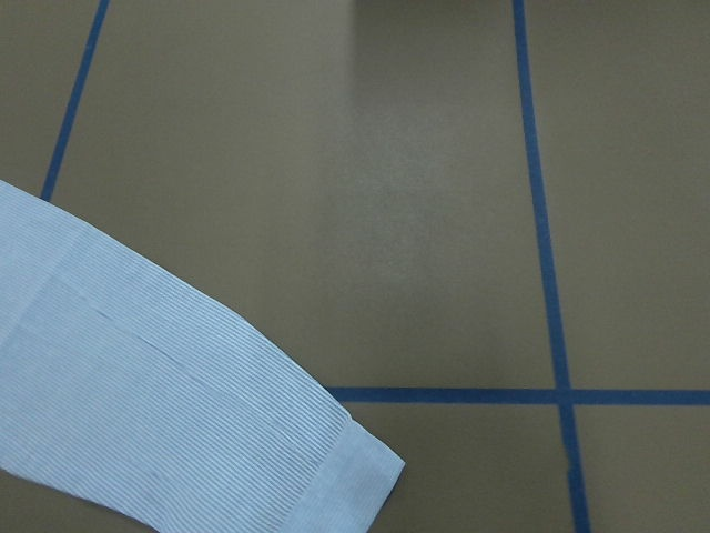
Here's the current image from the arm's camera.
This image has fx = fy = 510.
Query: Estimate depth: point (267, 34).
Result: 473 mm.
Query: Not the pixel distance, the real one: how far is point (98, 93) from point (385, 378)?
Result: 358 mm.
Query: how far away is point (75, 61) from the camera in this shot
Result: 475 mm.
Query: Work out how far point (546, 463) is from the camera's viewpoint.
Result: 325 mm.
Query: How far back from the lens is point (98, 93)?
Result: 459 mm.
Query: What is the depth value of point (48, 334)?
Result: 376 mm.
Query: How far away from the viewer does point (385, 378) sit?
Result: 351 mm.
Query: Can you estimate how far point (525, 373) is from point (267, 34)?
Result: 369 mm.
